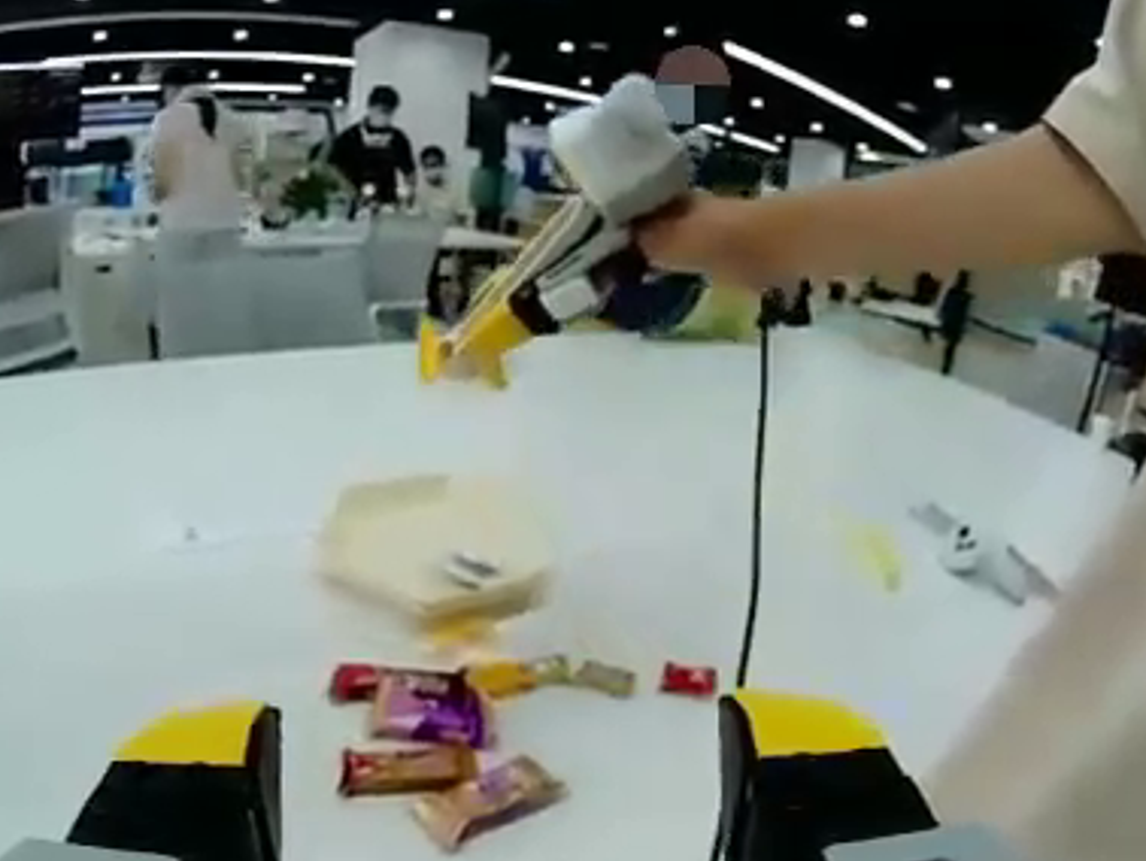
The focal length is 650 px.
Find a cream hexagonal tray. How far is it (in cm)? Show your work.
Pixel: (392, 535)
Opposite edges: (322, 548), (550, 548)
Apparent size = 550 - 322 = 228 px
Physical size ≈ 20.4 cm
Depth = focal length · physical size / apparent size = 650 · 20.4 / 228 = 58.2 cm
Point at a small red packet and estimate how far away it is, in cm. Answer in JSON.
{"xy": [683, 680], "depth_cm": 43.6}
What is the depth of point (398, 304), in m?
2.47
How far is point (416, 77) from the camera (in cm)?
531.0
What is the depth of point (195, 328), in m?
1.17
